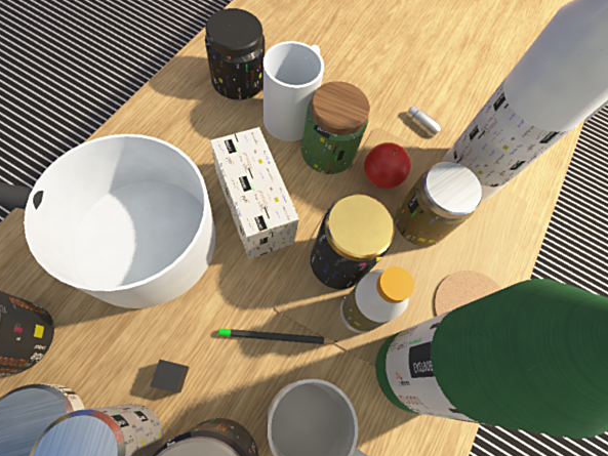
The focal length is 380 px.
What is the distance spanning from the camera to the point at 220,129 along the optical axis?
537 mm

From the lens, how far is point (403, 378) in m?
0.35

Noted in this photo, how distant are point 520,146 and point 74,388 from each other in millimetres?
536

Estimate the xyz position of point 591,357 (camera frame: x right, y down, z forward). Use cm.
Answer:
(13.2, 5.9, 17.6)

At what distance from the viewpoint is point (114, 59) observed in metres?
1.36

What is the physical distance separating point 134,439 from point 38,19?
1.65 m

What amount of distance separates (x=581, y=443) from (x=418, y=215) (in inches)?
40.60

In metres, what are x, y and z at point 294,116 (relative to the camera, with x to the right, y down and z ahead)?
(-0.012, -0.143, 0.492)

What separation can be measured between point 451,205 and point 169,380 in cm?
34.1

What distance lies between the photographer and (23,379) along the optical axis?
395 millimetres

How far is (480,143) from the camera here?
1.478ft

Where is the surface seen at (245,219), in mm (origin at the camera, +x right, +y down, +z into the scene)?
(-61, -9, 405)

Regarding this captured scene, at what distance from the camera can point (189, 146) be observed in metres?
0.52

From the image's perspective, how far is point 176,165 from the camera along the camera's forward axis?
17.35 inches

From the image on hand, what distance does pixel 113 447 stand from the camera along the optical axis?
278 millimetres

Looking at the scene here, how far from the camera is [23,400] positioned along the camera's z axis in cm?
35.8

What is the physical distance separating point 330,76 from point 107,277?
0.42 metres

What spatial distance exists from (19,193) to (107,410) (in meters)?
0.23
